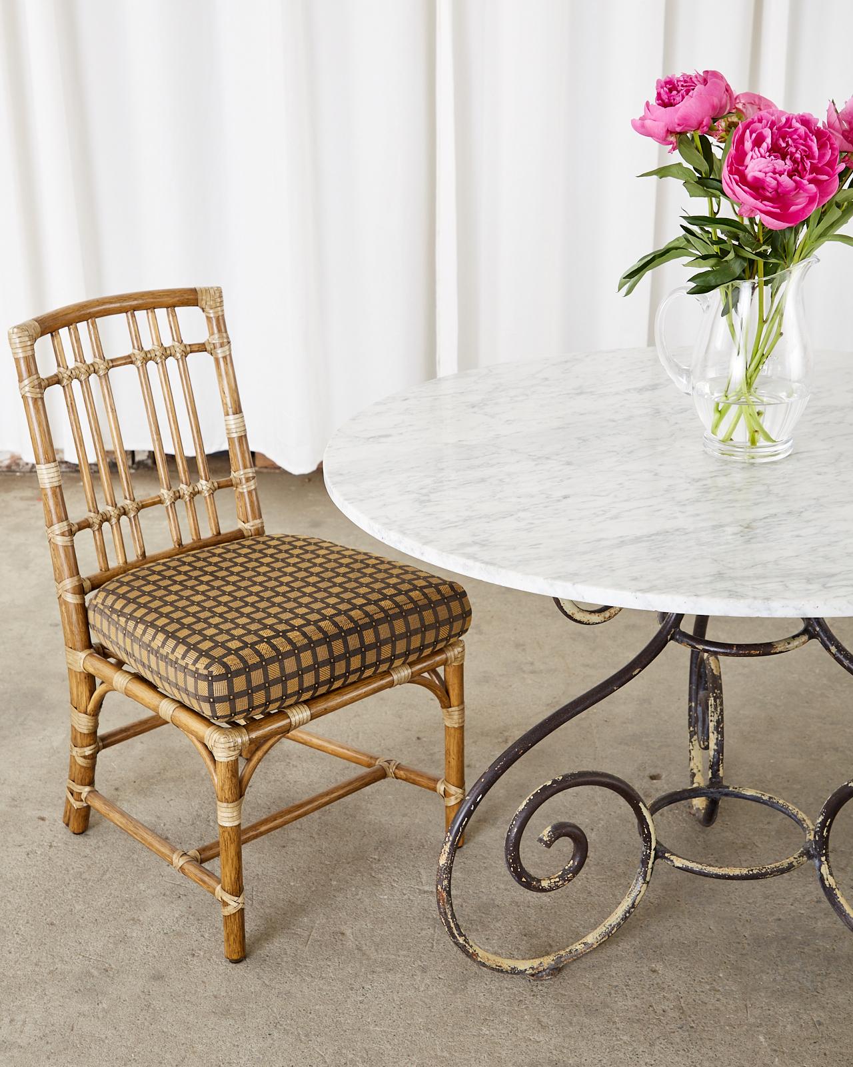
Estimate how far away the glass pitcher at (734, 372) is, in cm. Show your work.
Edge pixels: (736, 281), (736, 459)
True span ≈ 22.1 cm
Span in the image = 459 - 281 = 178 px
Focal length ≈ 1130 px
Depth = focal length × true span / span in the image = 1130 × 22.1 / 178 = 140.3 cm
